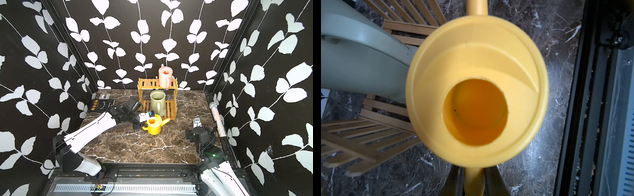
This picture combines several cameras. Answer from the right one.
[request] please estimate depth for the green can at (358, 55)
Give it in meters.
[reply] 0.138 meters
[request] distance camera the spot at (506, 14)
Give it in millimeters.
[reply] 308 millimeters
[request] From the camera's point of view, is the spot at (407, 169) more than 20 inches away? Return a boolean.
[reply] false
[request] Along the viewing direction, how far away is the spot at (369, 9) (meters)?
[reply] 0.373 meters
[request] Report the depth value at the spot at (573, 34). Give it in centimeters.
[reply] 28.1 centimeters
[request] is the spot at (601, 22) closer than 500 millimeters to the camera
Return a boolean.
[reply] true
